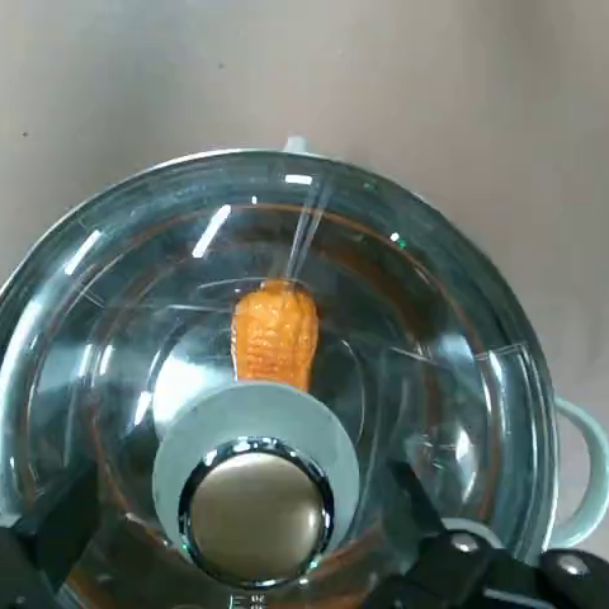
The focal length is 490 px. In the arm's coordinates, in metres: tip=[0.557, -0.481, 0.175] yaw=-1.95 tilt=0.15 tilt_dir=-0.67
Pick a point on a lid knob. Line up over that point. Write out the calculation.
Lid knob: at (256, 497)
Spot straight below the gripper: (243, 471)
Gap right in the image ≈ 0.004 m
Gap up in the image ≈ 0.005 m, ignoring height (the point only appears below the landing spot because of the viewpoint)
Image right, in the arm's axes = (cos(yaw), sin(yaw)) = (cos(-1.95), sin(-1.95)) = (-0.370, -0.929)
Image up, in the arm's axes = (-sin(yaw), cos(yaw)) = (0.929, -0.370)
Move = gap right × image right + gap up × image up = 0.004 × (-0.370, -0.929) + 0.005 × (0.929, -0.370) = (0.003, -0.006) m
Goal = tip + move = (0.557, -0.481) + (0.003, -0.006) = (0.560, -0.487) m
Length of the move = √(0.003² + (-0.006)²) = 0.007 m
Lined up before the move (within 0.02 m)? 0.007 < 0.02, so yes
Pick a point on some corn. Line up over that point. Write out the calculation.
Corn: at (273, 333)
Spot straight below the gripper: (243, 471)
Gap right in the image ≈ 0.011 m
Gap up in the image ≈ 0.042 m
Image right, in the arm's axes = (cos(yaw), sin(yaw)) = (cos(-1.95), sin(-1.95)) = (-0.370, -0.929)
Image up, in the arm's axes = (-sin(yaw), cos(yaw)) = (0.929, -0.370)
Move = gap right × image right + gap up × image up = 0.011 × (-0.370, -0.929) + 0.042 × (0.929, -0.370) = (0.035, -0.026) m
Goal = tip + move = (0.557, -0.481) + (0.035, -0.026) = (0.592, -0.507) m
Length of the move = √(0.035² + (-0.026)²) = 0.044 m
Lined up before the move (within 0.02 m)? 0.044 ≥ 0.02, so no
